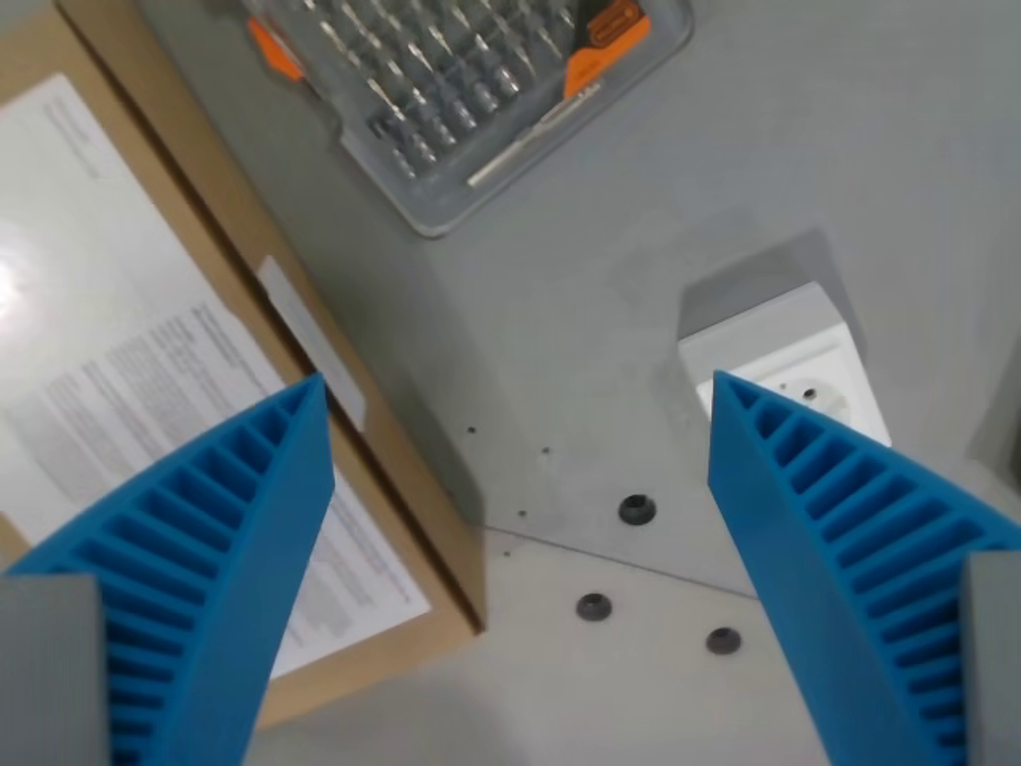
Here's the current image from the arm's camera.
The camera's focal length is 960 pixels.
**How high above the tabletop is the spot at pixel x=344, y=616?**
2.5 in.

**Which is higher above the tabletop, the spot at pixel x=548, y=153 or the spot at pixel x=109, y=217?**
The spot at pixel x=109, y=217.

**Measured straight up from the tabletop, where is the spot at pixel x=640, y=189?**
0.0 in.

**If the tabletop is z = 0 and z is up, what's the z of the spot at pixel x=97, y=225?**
2.2 in.

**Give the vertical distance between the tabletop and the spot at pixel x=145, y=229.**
2.2 in.

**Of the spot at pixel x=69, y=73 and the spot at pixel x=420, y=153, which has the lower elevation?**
The spot at pixel x=420, y=153.

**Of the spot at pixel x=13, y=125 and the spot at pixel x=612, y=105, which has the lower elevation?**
The spot at pixel x=612, y=105.

